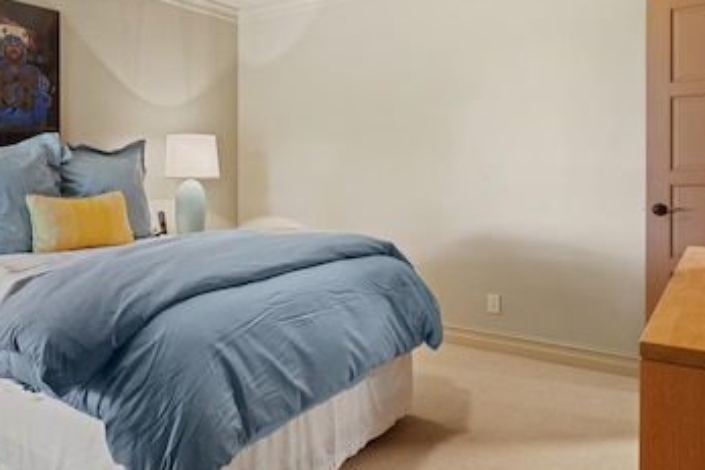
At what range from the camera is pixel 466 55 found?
405 cm

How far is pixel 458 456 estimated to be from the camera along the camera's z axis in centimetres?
261

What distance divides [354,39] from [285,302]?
116 inches

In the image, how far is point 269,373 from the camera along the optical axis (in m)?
1.82

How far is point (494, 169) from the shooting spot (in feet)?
13.3

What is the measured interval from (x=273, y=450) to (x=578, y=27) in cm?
300

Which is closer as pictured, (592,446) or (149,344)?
(149,344)

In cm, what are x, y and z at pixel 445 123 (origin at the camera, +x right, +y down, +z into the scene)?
(59, -75, 416)

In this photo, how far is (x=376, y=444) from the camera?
8.77 ft

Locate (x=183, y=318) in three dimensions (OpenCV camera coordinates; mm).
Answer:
(-482, 234, 1688)

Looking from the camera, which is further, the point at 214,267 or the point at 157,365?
the point at 214,267

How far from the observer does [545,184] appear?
3.90m

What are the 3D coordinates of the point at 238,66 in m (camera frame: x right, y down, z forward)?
(-0.97, -1.42, 4.96)

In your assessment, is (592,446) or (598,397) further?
(598,397)

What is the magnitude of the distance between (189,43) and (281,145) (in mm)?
1068

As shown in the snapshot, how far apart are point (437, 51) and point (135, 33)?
207cm

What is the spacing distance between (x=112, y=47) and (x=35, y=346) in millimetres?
2885

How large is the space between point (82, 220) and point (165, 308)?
1238 mm

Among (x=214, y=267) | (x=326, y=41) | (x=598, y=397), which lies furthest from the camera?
(x=326, y=41)

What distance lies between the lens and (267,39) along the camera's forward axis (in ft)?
15.8

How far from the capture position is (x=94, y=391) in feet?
5.23

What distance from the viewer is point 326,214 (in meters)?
4.69

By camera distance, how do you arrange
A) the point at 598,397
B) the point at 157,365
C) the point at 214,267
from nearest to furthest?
the point at 157,365, the point at 214,267, the point at 598,397
